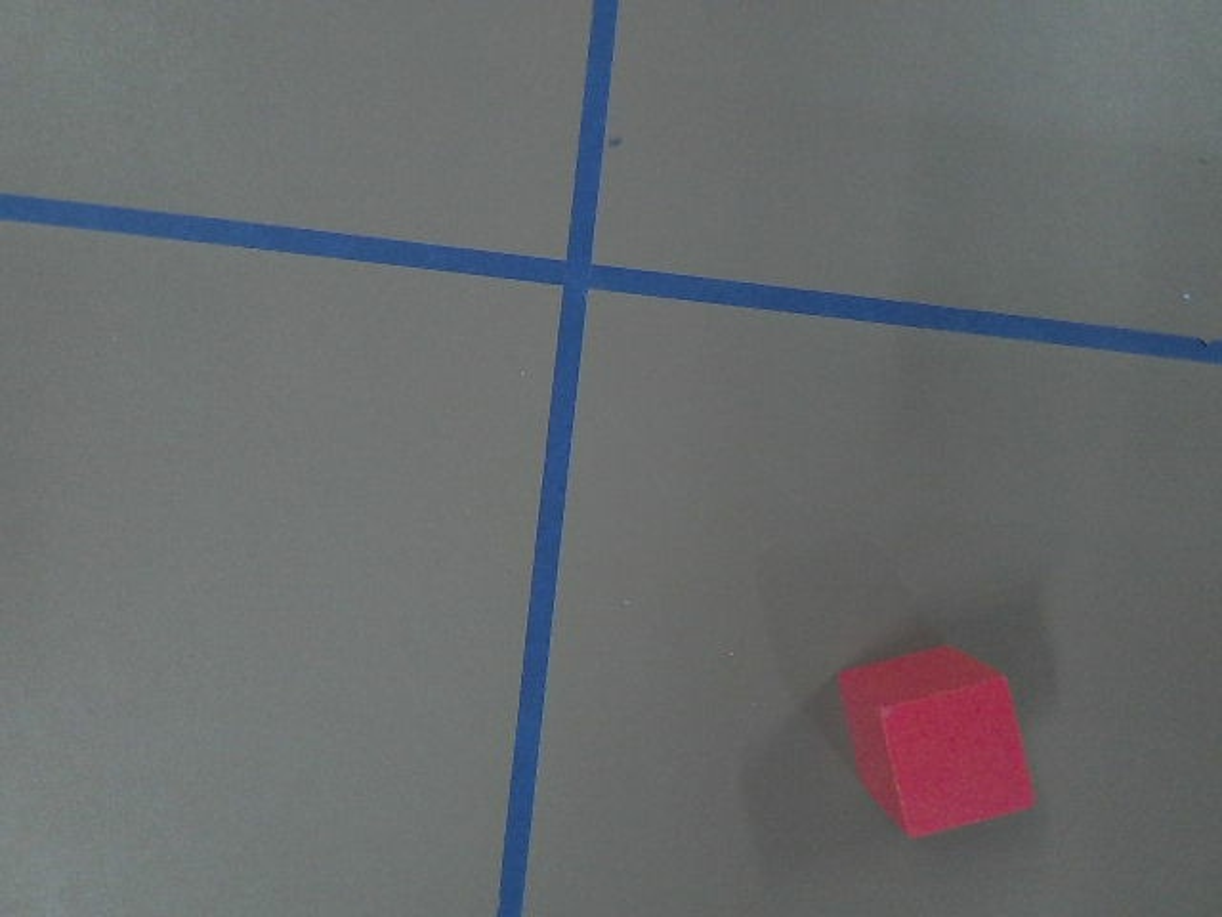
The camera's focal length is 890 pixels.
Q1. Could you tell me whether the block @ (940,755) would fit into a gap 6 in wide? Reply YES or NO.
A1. YES

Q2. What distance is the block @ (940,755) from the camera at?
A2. 12.4 in

